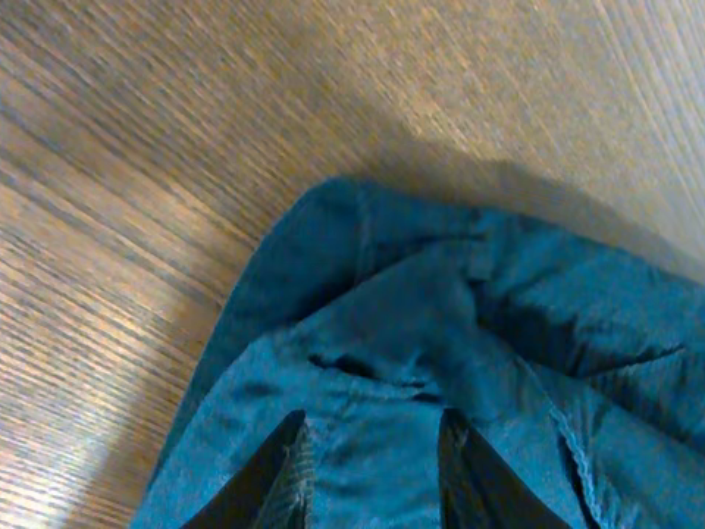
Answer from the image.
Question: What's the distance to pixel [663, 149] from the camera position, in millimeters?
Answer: It's 204 mm away.

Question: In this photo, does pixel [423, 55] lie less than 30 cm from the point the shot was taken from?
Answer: yes

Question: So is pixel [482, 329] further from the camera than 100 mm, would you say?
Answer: yes

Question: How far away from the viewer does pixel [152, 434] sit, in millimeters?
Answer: Maybe 133 mm.

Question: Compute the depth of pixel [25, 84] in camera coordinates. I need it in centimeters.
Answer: Approximately 10.7 cm.

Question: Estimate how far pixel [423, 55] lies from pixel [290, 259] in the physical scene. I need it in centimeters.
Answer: Close to 7.5 cm.

